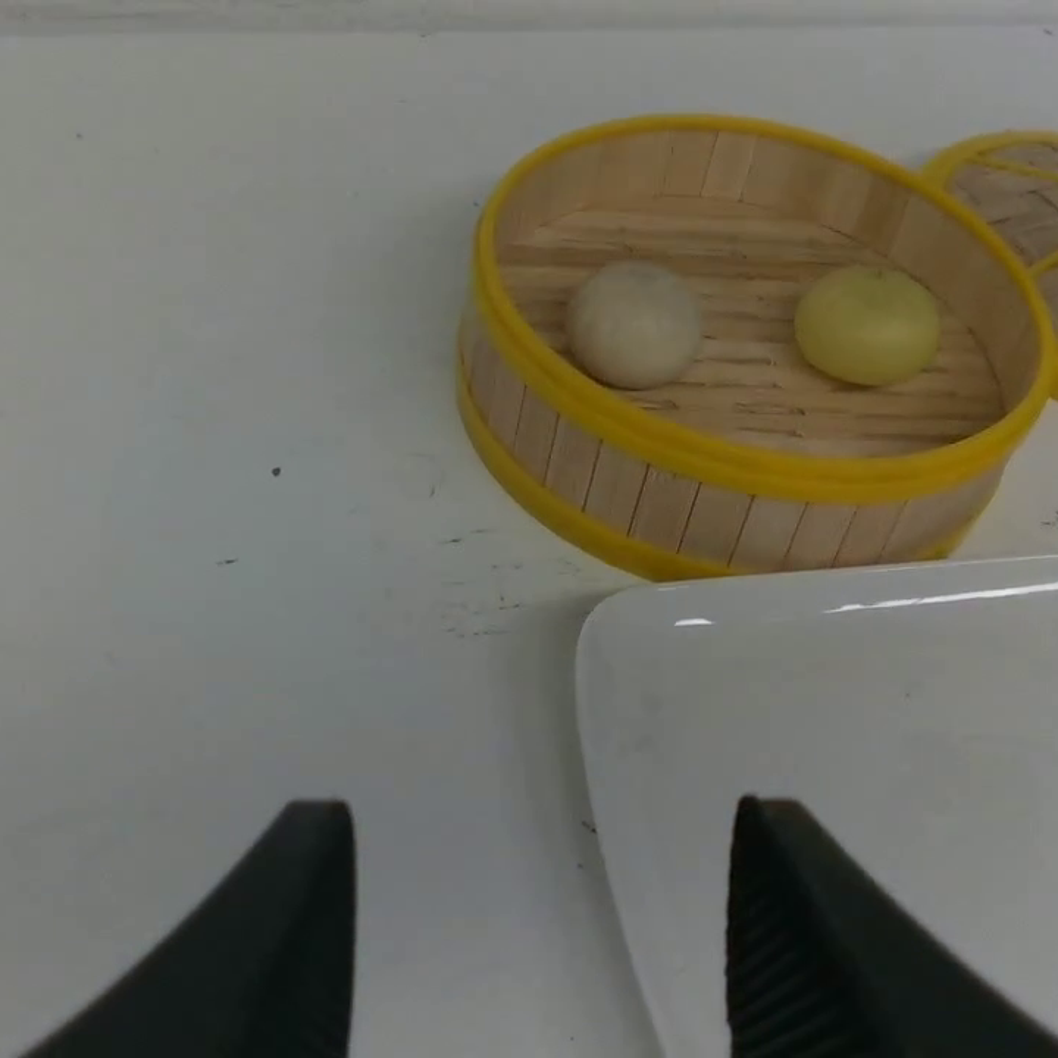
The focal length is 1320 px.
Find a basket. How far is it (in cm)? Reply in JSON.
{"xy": [725, 506], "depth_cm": 45.1}
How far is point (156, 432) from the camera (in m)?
0.500
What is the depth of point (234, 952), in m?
0.088
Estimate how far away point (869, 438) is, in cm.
51.2
